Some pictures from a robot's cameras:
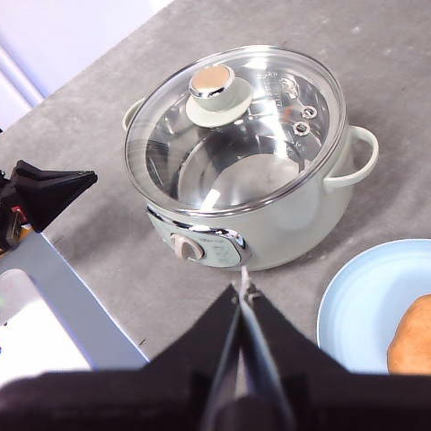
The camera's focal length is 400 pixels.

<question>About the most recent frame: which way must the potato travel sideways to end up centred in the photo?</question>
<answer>left</answer>
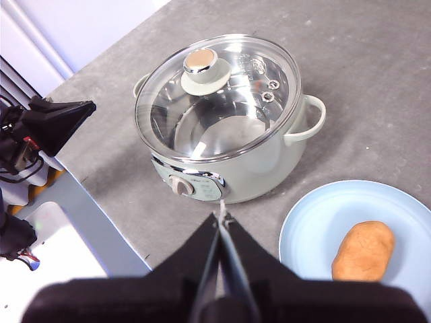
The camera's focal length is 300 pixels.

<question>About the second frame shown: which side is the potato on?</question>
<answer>right</answer>
